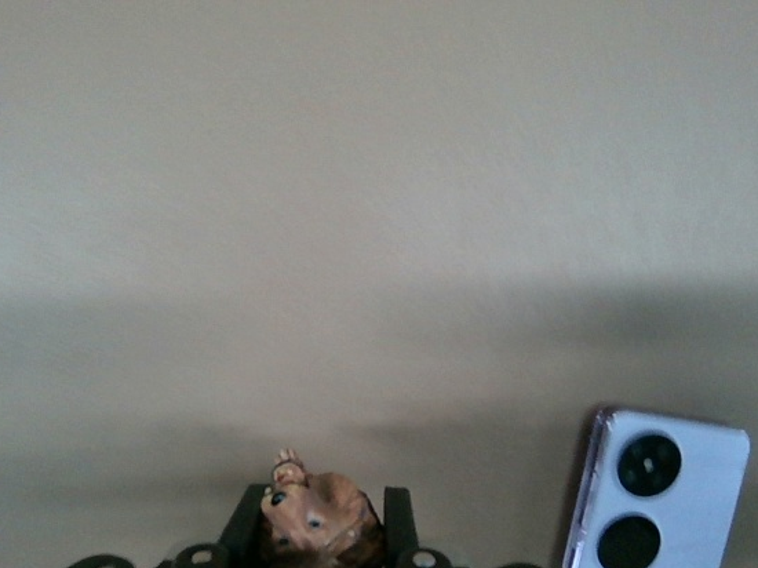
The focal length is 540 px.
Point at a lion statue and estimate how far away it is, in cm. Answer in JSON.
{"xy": [317, 542], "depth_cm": 11.9}
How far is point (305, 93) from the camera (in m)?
0.22
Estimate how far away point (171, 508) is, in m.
0.24
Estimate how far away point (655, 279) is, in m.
0.25
